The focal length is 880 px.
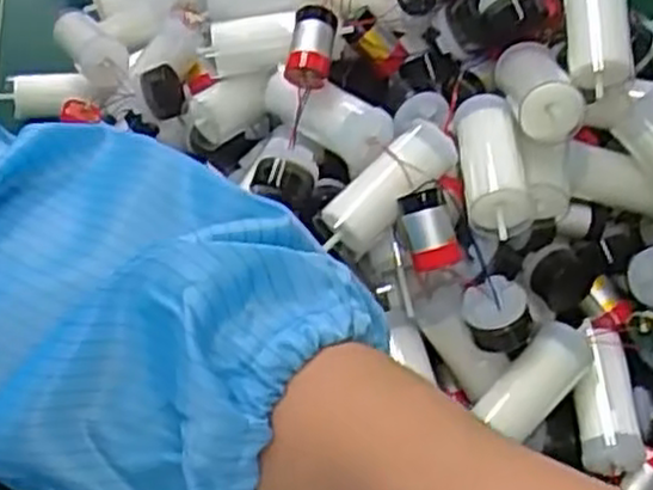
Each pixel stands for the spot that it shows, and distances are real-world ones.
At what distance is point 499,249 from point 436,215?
0.039 m

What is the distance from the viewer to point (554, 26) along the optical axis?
32.4 cm

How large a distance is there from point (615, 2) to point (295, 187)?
0.411 feet

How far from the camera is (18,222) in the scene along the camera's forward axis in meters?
0.276

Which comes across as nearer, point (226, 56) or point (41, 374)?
point (41, 374)

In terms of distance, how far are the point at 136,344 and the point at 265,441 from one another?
0.150ft

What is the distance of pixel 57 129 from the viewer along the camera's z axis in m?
0.290

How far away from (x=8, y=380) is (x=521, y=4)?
21.2 cm

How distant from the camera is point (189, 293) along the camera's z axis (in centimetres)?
22.8

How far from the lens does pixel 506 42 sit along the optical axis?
1.048 feet

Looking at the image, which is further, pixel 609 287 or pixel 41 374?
pixel 609 287

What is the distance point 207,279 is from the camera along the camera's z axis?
23.3 centimetres

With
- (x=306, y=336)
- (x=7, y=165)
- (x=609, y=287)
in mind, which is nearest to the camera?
(x=306, y=336)

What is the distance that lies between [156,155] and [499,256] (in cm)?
12.4

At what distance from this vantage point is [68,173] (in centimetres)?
29.1

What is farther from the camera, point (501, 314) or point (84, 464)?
point (501, 314)

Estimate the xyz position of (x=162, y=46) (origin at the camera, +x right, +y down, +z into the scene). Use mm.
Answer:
(-70, -85, 371)

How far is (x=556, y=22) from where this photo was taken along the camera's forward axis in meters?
0.325

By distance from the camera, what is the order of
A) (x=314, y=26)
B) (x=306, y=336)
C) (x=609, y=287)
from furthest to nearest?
(x=609, y=287), (x=314, y=26), (x=306, y=336)

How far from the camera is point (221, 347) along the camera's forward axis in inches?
9.07

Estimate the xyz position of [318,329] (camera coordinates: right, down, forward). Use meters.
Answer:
(-0.002, 0.023, 0.241)

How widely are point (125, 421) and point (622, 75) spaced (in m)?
0.198

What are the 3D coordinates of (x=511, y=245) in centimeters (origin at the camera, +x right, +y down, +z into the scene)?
(6.5, 0.0, 31.4)
